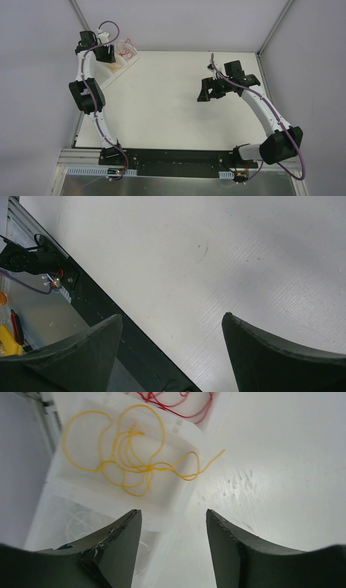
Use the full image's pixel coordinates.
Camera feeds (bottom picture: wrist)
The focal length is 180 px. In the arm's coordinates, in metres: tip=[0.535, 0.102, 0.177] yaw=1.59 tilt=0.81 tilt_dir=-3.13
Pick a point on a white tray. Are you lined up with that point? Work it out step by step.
White tray: at (179, 499)
Spot straight below the gripper: (174, 498)
Offset right in the image ≈ 0.009 m
Offset up in the image ≈ 0.000 m
Image right, in the arm's axes = (cos(yaw), sin(yaw)) = (cos(1.59), sin(1.59)) = (-0.019, 1.000)
Image up, in the arm's axes = (-sin(yaw), cos(yaw)) = (-1.000, -0.019)
Move = offset right · image right + offset up · image up = 0.009 · (-0.019, 1.000) + 0.000 · (-1.000, -0.019) = (0.000, 0.009) m
New position = tip + move = (0.535, 0.102) + (0.000, 0.009) = (0.535, 0.111) m
Distance to move = √(0.000² + 0.009²) = 0.009 m
Lined up (within 0.02 m)? 0.009 < 0.02, so yes
